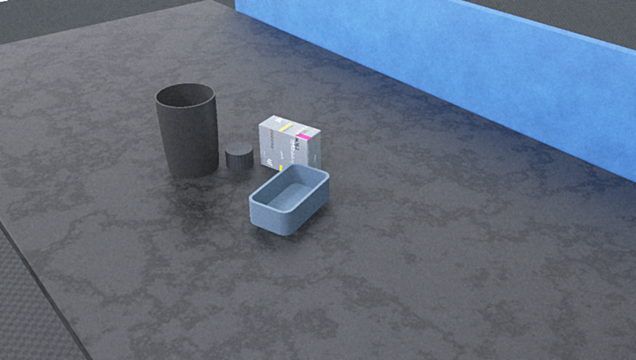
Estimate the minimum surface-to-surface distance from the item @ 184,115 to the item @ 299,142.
6.0 centimeters
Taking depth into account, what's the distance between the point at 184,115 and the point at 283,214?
20.4 centimeters
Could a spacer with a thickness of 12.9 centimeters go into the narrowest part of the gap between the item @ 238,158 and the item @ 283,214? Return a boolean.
false
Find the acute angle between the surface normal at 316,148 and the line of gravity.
90°
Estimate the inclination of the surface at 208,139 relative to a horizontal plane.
88°
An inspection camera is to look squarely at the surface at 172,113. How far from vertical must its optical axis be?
90°
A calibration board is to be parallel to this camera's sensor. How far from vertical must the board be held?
33°
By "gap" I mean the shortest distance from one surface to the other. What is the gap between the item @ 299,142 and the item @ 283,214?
1.3 centimeters
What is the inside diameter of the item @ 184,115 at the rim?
8.0 centimeters
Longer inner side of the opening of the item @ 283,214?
10.5 centimeters
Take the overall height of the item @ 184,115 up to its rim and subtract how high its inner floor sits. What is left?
10.9 centimeters
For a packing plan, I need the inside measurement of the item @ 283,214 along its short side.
5.9 centimeters
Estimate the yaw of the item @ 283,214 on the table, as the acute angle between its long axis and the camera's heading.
31°
